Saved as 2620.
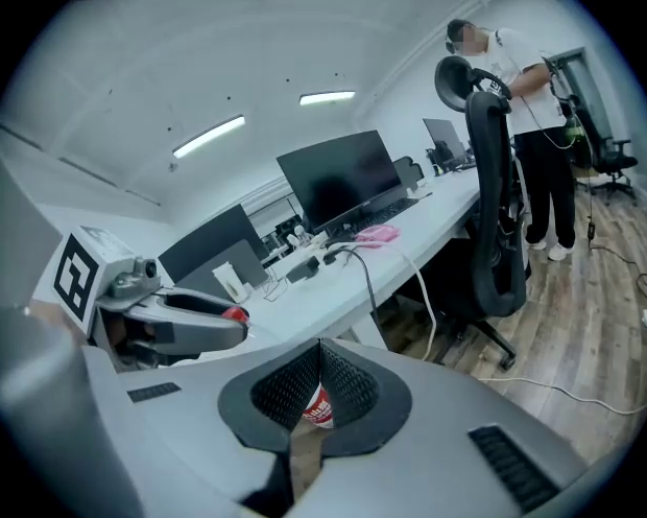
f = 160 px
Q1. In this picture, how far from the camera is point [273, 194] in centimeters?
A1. Point [273, 194] sits about 337 centimeters away.

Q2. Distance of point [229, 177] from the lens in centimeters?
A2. Approximately 278 centimeters.

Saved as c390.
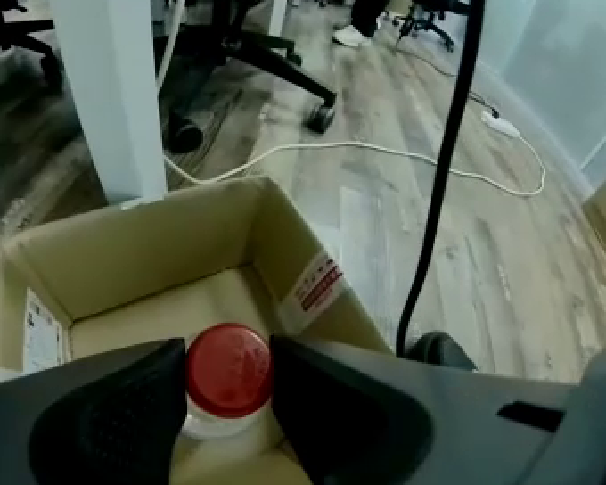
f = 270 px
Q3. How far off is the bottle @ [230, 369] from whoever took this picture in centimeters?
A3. It's about 9 centimeters away.

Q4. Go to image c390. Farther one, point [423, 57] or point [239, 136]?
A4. The more distant is point [423, 57].

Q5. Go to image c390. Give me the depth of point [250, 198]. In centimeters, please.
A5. I'd estimate 29 centimeters.

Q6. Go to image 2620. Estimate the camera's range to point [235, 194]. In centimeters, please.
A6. Roughly 289 centimeters from the viewpoint.

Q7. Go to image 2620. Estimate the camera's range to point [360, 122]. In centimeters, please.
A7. Roughly 328 centimeters from the viewpoint.

